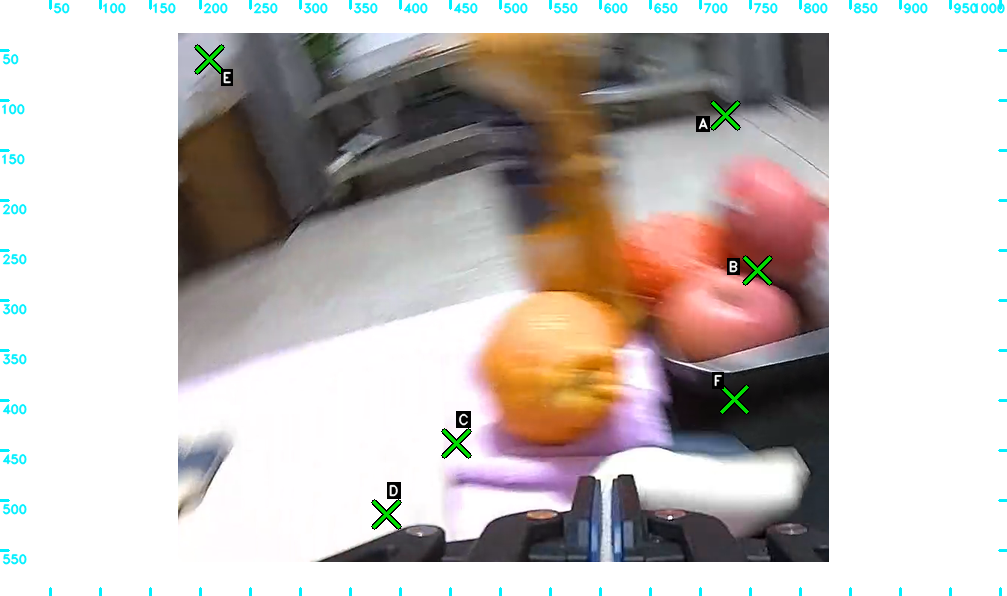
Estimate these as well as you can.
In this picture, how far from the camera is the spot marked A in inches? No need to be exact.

about 62 inches

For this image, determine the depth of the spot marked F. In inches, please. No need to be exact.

about 10 inches

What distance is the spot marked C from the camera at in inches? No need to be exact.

about 12 inches

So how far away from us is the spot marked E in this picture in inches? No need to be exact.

about 76 inches

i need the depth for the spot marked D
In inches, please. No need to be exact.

about 11 inches

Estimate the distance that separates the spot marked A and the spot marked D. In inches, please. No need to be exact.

about 65 inches

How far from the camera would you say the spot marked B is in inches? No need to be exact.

about 12 inches

